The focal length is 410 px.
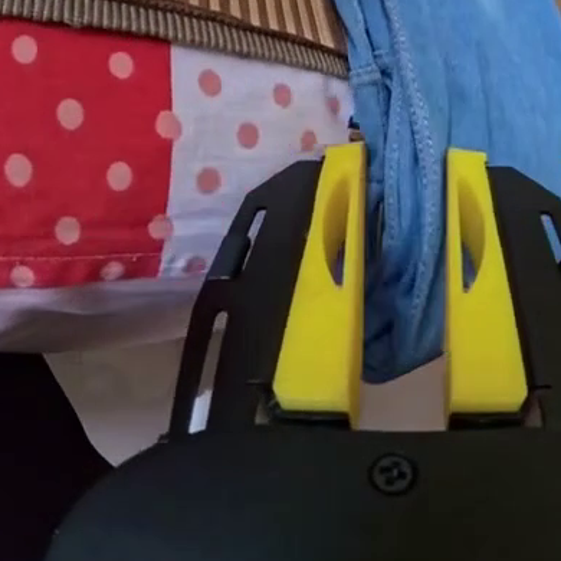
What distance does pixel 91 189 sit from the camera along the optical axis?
0.411 feet

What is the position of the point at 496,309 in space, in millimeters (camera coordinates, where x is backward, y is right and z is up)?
(-72, 41, -7)

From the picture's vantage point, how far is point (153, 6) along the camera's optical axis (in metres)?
0.119

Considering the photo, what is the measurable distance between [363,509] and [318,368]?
0.090 feet

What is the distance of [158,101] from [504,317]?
121 millimetres

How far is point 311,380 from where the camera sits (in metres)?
0.074

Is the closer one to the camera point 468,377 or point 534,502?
point 534,502

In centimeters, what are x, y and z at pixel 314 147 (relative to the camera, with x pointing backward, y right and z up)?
(-16.4, 1.3, 5.5)

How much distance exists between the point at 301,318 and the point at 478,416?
0.037 meters

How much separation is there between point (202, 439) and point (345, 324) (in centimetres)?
3.3

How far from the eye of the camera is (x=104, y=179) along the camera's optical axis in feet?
0.415

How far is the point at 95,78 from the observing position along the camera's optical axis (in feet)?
0.381

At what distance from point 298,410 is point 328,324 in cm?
1.7

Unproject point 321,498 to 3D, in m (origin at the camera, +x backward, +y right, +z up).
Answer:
(-0.055, 0.004, -0.030)

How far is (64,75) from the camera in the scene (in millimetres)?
111

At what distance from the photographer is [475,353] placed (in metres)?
0.069

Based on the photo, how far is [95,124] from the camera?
0.120 metres

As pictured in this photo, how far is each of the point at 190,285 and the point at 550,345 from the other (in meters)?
0.138

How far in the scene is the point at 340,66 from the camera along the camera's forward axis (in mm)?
166
